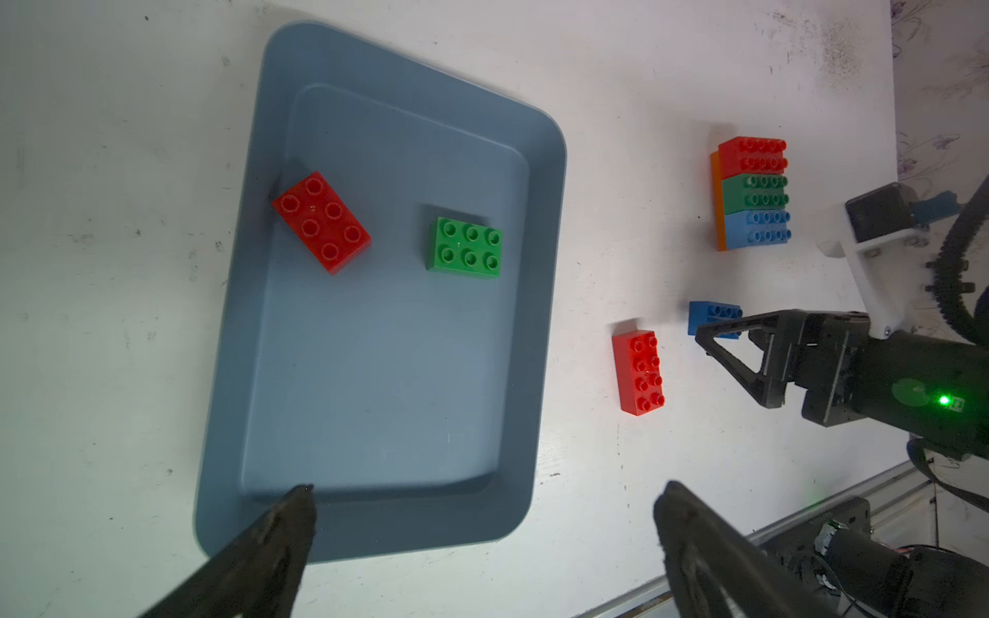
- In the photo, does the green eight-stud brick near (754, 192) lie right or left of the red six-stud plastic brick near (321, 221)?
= right
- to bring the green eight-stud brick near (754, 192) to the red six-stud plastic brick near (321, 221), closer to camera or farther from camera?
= closer
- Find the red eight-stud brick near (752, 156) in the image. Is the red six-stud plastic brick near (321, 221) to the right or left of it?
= left
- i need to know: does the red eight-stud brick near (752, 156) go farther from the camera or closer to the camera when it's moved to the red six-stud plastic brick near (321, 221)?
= closer
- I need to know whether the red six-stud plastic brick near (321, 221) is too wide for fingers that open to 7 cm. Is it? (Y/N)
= N
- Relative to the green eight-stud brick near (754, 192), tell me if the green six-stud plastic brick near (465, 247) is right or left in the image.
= left
